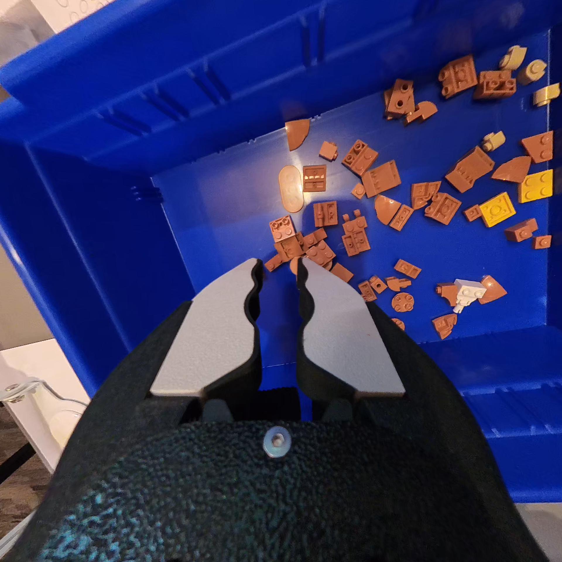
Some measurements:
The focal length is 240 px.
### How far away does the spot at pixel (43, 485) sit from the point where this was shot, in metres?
Around 1.791 metres.

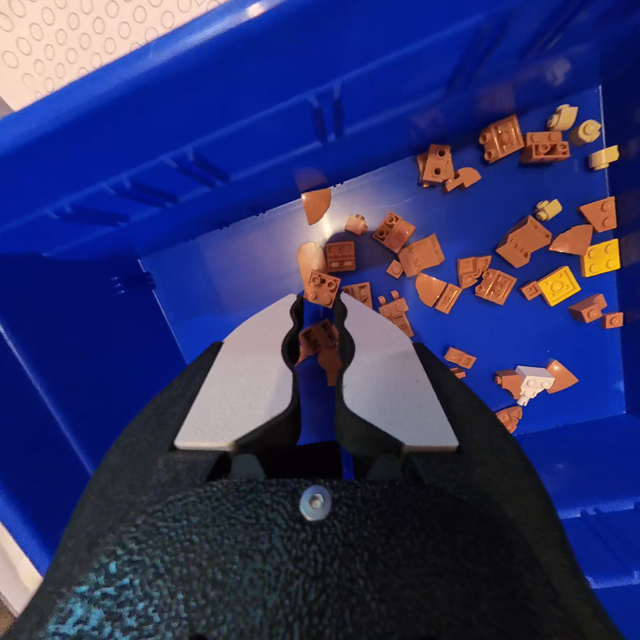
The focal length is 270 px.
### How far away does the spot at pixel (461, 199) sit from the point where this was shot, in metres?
Around 0.145 metres.

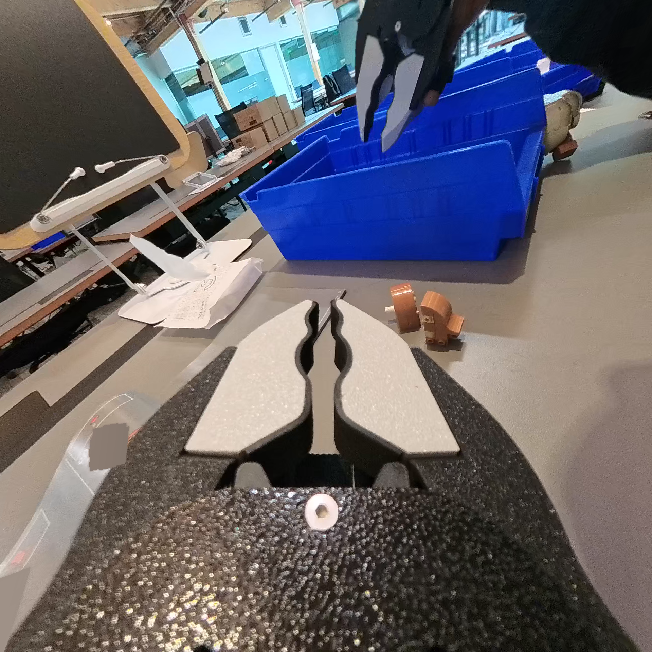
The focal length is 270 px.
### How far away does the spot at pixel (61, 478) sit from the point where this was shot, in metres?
Around 0.203 metres.

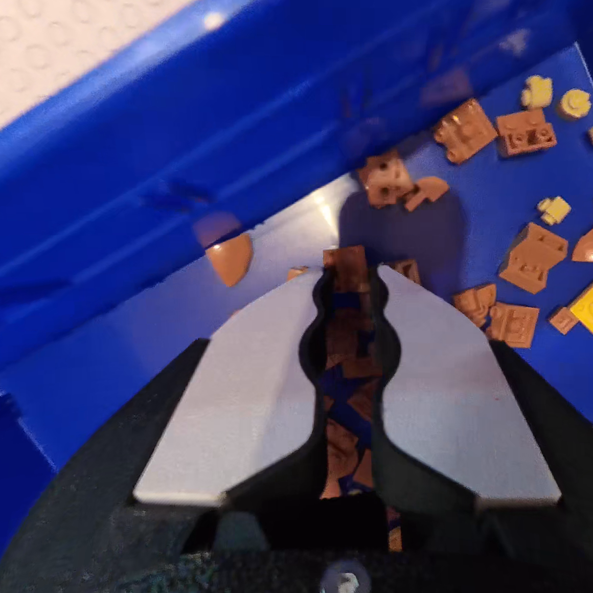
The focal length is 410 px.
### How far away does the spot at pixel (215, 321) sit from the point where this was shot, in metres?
Around 0.170 metres.

